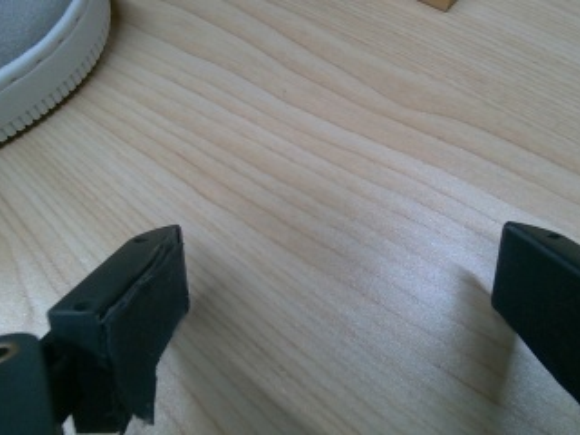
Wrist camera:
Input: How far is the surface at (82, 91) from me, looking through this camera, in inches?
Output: Approx. 5.5in
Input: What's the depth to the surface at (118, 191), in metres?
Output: Approx. 0.120m
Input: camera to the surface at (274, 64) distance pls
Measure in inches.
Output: Approx. 5.7in
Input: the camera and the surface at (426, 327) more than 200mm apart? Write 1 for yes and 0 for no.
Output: 0
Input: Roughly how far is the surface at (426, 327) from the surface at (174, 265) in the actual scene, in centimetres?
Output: Approx. 6.2cm
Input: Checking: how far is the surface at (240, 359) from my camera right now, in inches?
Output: Approx. 3.7in
